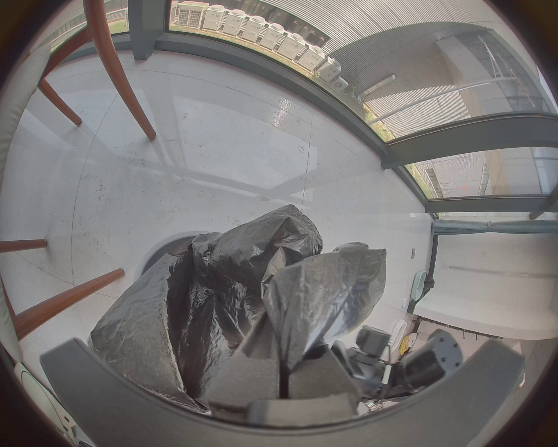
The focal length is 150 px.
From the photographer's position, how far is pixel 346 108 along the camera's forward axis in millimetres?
663

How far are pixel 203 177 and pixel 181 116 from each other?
0.771 ft

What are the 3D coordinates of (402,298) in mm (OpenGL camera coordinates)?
(1310, -787, -1222)

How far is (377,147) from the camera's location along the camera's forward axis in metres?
0.823

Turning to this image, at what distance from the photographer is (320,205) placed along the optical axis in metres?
0.671

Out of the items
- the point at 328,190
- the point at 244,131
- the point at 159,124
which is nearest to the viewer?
the point at 159,124

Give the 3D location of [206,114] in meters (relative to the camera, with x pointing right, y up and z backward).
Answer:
(-0.252, 0.382, -0.429)

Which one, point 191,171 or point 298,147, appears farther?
point 298,147

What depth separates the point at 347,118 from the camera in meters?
0.669

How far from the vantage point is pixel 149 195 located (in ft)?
1.174

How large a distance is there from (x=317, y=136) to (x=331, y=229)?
1.497 ft

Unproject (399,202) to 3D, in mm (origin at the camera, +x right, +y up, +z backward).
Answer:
(1010, 176, -1053)

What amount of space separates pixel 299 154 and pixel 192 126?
429 millimetres

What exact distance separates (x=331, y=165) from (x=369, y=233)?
1.612 feet

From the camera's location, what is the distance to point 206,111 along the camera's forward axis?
0.429 metres

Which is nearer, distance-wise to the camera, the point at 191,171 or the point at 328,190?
the point at 191,171

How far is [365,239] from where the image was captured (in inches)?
33.02

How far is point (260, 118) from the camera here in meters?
0.529

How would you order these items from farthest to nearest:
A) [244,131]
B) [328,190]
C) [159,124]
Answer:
[328,190]
[244,131]
[159,124]

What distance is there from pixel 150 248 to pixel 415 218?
2.081 m

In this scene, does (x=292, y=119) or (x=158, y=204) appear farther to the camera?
(x=292, y=119)

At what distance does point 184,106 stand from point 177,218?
393 mm

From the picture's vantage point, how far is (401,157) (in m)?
0.764
